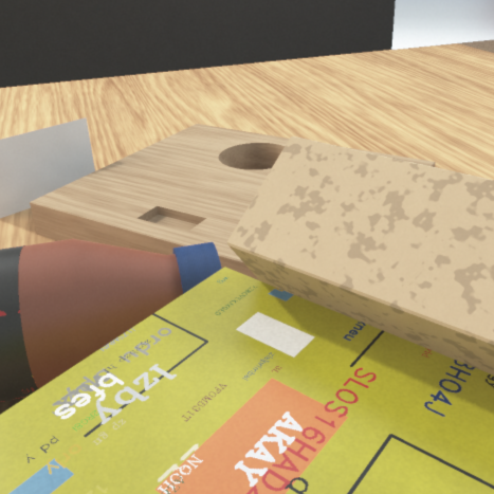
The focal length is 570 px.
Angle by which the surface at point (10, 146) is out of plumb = 0 deg
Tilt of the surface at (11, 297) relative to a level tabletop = 39 deg
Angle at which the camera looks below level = 30 deg
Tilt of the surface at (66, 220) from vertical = 0 deg
